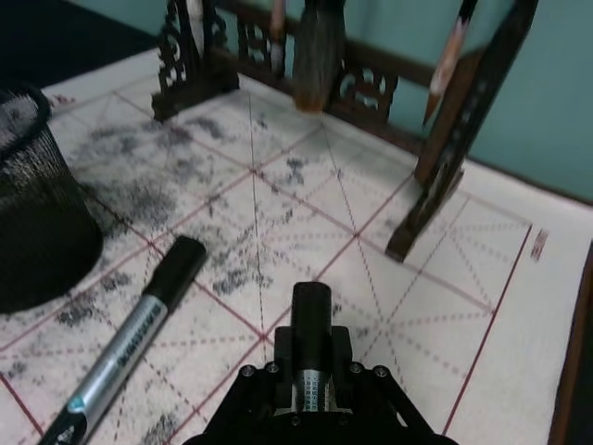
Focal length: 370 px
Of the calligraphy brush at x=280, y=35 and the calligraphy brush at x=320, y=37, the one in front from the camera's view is the calligraphy brush at x=320, y=37.
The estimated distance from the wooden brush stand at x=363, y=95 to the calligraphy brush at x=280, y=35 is 0.07 metres.
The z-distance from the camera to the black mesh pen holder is 0.19 metres.
